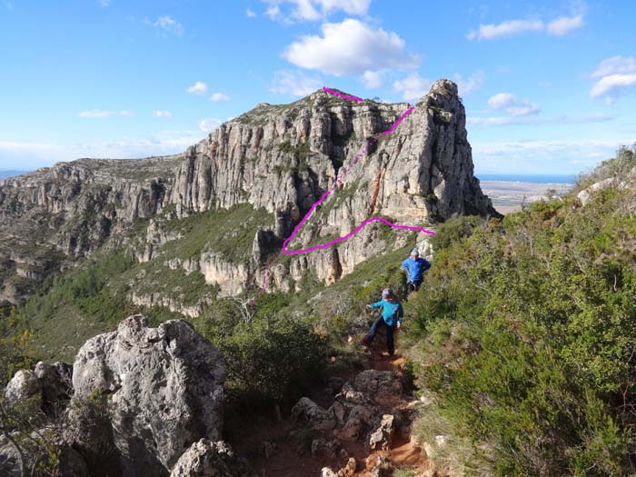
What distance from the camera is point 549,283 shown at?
546cm

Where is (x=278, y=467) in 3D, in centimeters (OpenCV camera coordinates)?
(-66, 384, 586)

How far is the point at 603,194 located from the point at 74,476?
1650 centimetres

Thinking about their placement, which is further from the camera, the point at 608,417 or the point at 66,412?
the point at 66,412

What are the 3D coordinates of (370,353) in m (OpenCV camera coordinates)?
(1.47, 3.24, 9.80)

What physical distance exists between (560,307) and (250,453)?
5.57 meters

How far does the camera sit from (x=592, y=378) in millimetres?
4078

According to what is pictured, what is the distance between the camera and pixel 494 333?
557cm

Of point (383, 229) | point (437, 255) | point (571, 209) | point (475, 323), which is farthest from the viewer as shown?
point (383, 229)

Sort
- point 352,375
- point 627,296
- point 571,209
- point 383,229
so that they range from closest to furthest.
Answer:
point 627,296 < point 352,375 < point 571,209 < point 383,229

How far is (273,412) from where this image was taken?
24.5 ft

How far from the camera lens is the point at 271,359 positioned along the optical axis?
7.68 meters

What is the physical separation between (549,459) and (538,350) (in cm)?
141

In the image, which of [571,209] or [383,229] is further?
[383,229]

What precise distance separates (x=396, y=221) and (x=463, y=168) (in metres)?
18.7

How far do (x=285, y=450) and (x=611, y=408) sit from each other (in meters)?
4.89

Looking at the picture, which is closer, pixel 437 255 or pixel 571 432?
pixel 571 432

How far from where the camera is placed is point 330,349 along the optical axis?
9.79 m

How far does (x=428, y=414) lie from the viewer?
5574 millimetres

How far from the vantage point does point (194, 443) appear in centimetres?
513

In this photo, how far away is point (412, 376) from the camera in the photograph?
7.82m

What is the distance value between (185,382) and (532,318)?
18.3 feet

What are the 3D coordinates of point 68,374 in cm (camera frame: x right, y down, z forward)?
(-540, 295, 755)
